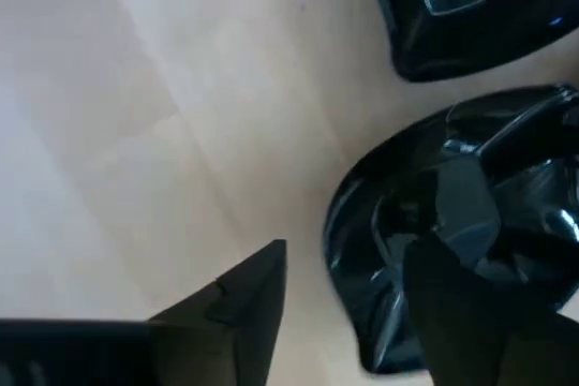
**left/right distance from the fingertips to the wavy-edged plate at pixel column 499, row 205
Answer in mm.**
62 millimetres right

**Robot, how far forward along the tool axis is the wavy-edged plate at pixel column 499, row 205 from your fingertips, in mm?**
26 millimetres

